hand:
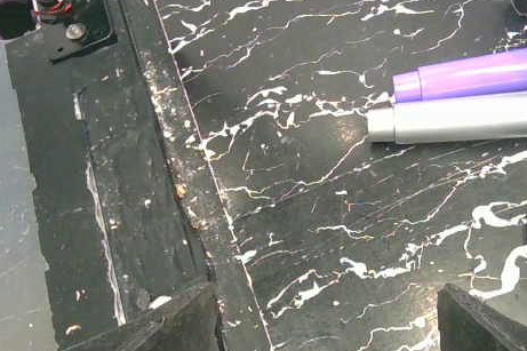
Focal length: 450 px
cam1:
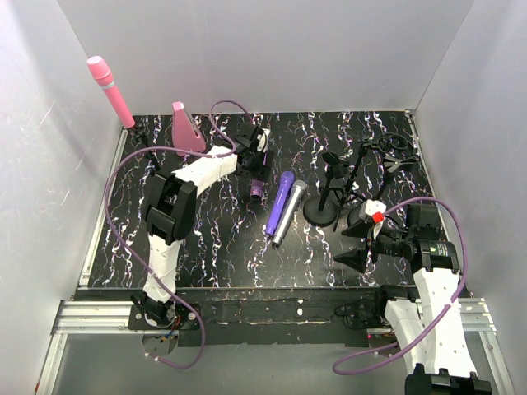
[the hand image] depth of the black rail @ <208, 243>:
0.357 m.
